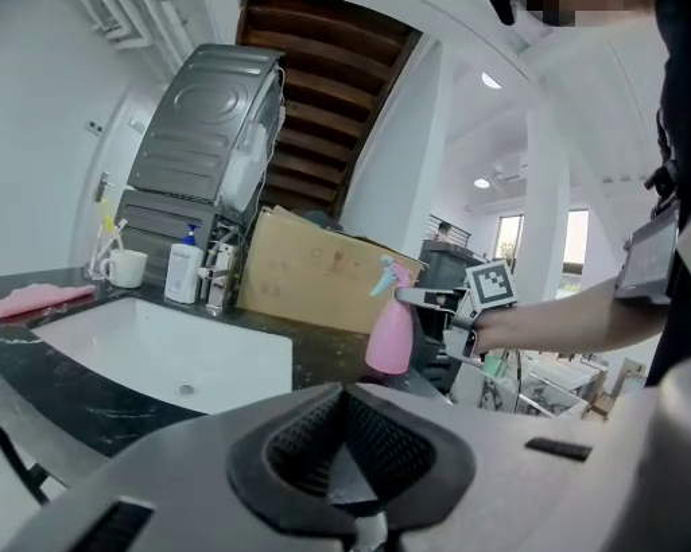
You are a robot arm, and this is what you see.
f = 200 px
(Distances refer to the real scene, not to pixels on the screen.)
Input: How far do you reckon point column 375, row 174 is from point column 268, row 189?
Output: 141.1 cm
Input: What's the range from the camera to point column 268, row 189?
Output: 232.4 cm
Input: How far into the scene is point column 326, row 279, counting from the camera?
Output: 58.6 cm
Input: Is it the case that point column 200, row 174 is closer to the camera than point column 375, row 174?
Output: yes
Input: how far apart point column 326, row 279 and point column 486, row 334
Output: 42.6 cm
Input: I need to know which is nearer the camera, point column 286, row 127 or point column 486, row 334.
Output: point column 486, row 334
Input: how far away is point column 396, row 442 from the camera in this shot
Output: 5.8 cm
